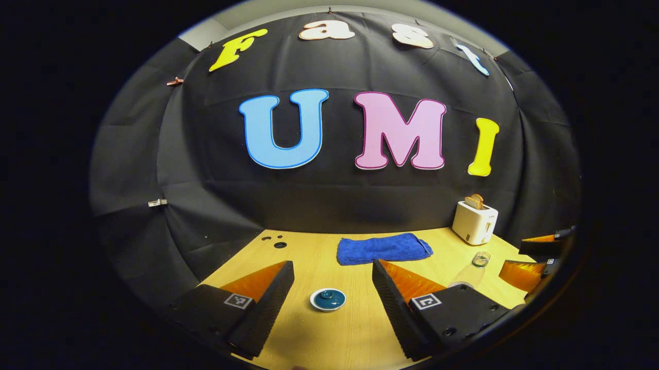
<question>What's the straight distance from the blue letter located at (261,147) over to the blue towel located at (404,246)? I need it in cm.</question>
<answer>67.4</answer>
